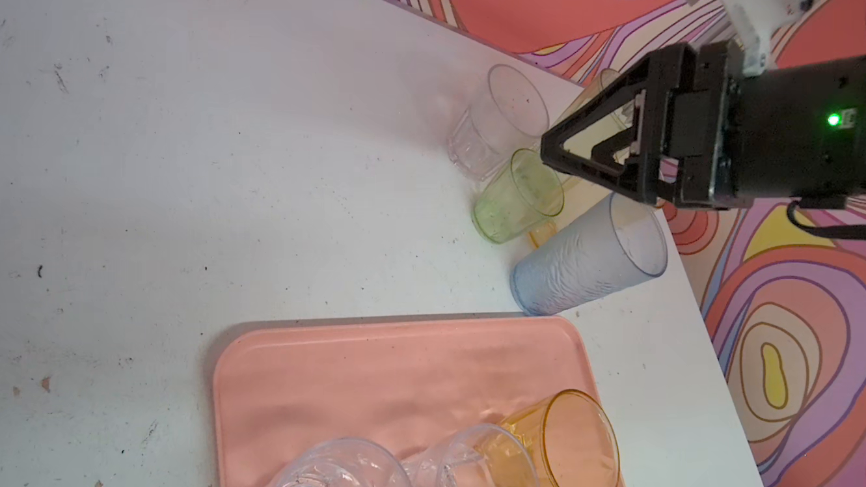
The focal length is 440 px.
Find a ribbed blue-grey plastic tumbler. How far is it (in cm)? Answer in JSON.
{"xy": [608, 250], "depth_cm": 37.8}
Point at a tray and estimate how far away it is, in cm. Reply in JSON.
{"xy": [395, 384], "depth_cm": 36.1}
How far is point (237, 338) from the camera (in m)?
0.296
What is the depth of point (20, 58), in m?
0.291
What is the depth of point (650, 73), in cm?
22.2
